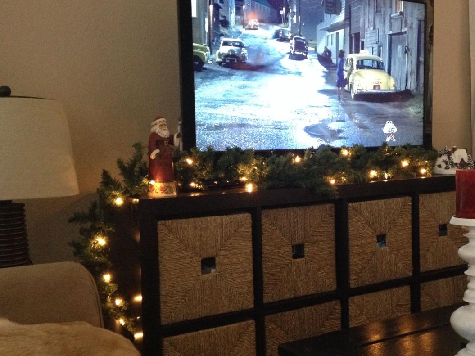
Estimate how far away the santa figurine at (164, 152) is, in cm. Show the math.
Endpoints: (162, 117), (162, 197)
Physical size ≈ 27.5 cm
Size in the image = 197 - 117 = 80 px
Focal length ≈ 530 px
Depth = focal length × physical size / size in the image = 530 × 27.5 / 80 = 182.2 cm
